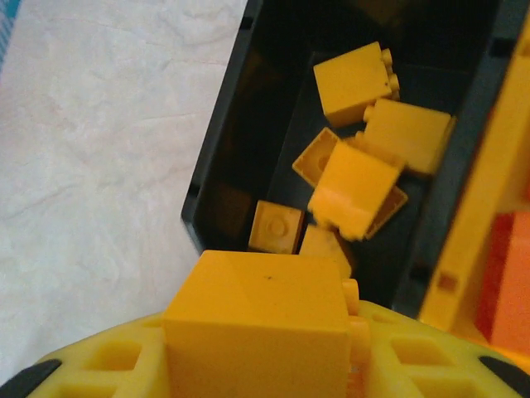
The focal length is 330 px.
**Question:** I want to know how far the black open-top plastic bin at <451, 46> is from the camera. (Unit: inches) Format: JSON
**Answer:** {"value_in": 6.7}

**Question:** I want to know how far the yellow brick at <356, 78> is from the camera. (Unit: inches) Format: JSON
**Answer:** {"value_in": 7.2}

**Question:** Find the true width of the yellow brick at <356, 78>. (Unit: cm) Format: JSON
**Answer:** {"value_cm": 4.1}

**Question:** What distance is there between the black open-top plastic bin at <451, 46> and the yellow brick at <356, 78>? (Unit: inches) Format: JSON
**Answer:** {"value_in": 2.0}

